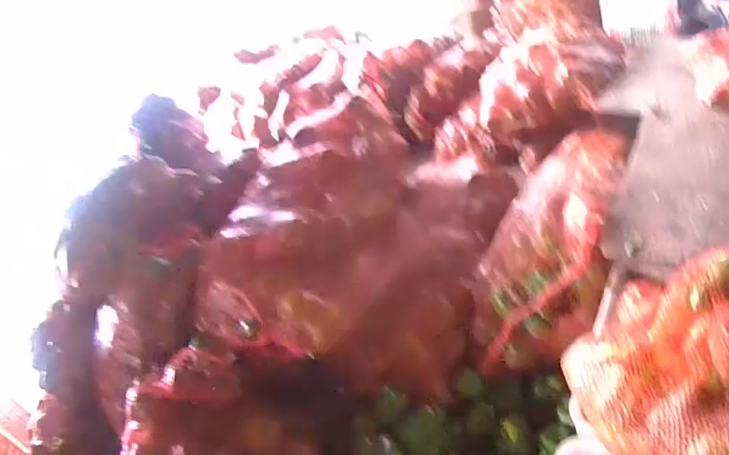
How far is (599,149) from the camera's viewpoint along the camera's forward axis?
3.828 feet

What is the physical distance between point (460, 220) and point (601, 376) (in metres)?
0.839

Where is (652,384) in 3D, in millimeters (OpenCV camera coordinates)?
(318, 168, 398)

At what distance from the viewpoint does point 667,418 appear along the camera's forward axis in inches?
14.59

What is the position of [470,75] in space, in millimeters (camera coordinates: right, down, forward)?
(441, -729, 1988)

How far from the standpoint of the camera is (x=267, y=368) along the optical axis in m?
1.030

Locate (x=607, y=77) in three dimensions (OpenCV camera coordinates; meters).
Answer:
(0.768, -0.564, 1.320)

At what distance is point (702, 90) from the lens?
2.997ft

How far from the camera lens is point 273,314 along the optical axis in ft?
3.372

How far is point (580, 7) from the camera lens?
8.675 ft

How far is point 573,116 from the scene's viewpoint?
4.457 ft

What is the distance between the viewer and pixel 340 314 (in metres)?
0.999

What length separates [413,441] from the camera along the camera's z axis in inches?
34.41
